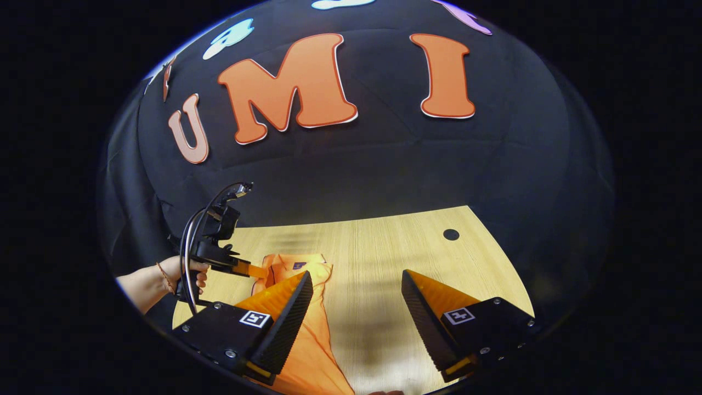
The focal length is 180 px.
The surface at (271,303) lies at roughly 8.7 cm from the camera.
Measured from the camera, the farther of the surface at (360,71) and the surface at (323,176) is the surface at (323,176).
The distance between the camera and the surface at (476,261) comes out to 35.8 cm.
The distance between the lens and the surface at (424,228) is 51.8 cm.
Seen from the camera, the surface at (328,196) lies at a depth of 54.7 cm.
